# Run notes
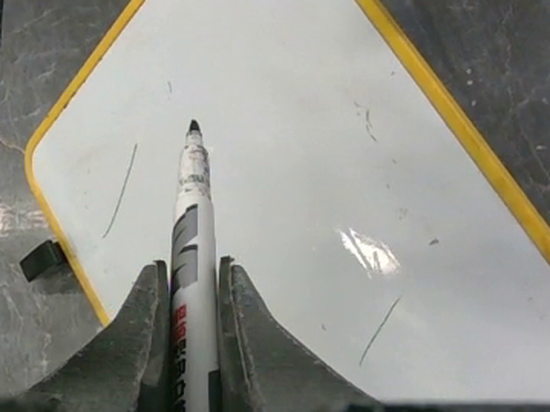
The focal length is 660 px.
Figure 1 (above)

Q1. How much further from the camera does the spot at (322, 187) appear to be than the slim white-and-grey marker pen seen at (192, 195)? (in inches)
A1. 3.7 inches

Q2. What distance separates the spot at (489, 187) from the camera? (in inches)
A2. 8.8 inches

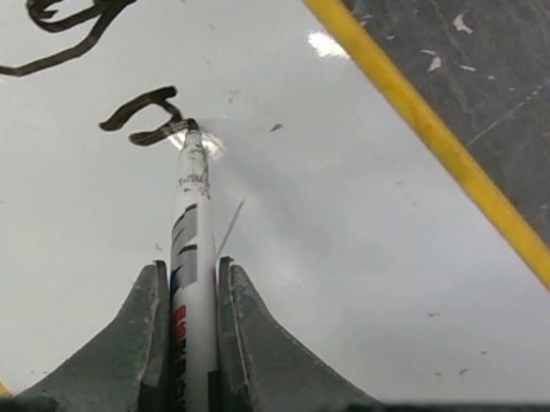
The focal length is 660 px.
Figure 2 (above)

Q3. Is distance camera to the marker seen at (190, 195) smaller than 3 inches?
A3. no

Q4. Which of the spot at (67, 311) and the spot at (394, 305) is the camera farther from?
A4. the spot at (67, 311)

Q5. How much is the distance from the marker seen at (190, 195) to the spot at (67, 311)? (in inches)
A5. 4.0 inches

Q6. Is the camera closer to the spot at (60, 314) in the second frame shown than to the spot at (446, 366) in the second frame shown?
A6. no

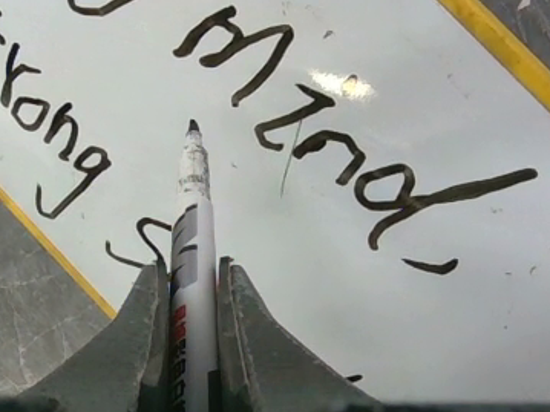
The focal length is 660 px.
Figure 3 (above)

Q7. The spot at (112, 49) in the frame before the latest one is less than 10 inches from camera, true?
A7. yes

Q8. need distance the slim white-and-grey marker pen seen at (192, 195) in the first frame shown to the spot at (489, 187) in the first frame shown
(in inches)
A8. 4.3 inches

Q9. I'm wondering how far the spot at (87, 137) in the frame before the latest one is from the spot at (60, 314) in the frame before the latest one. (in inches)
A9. 3.0 inches

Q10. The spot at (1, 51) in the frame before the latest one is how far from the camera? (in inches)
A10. 7.7 inches

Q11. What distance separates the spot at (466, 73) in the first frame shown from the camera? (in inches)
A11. 16.3 inches

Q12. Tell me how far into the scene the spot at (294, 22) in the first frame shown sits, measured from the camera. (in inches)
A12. 9.9 inches

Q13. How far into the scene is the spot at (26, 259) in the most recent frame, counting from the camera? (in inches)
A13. 12.8 inches

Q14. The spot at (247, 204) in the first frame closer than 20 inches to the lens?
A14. yes

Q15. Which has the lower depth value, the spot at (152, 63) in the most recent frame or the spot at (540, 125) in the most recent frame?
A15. the spot at (540, 125) in the most recent frame

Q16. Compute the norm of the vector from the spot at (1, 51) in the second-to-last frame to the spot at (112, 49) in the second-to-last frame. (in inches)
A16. 1.6 inches

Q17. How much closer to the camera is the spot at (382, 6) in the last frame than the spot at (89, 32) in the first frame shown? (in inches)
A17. 9.1 inches

